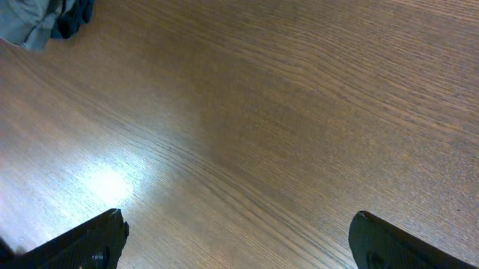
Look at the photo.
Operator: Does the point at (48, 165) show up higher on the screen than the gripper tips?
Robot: yes
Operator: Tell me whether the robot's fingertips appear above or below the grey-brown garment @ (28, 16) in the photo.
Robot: below
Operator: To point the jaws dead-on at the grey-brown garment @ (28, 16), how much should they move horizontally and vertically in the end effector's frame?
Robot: left: 28.3 cm, up: 8.1 cm
